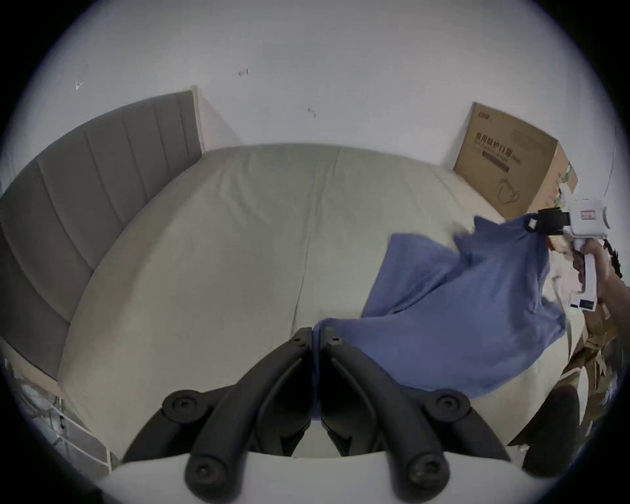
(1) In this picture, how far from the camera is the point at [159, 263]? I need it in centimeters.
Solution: It's about 29.2 centimeters away.
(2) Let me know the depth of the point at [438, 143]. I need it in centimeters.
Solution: The camera is 82.1 centimeters from the point at [438, 143].
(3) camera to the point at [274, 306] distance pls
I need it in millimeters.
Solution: Its depth is about 260 millimeters.
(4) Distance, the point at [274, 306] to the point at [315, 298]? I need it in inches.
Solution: Close to 2.4 inches.
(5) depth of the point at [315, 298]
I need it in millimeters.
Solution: 273 millimeters from the camera.
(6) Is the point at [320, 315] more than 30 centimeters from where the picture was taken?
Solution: no
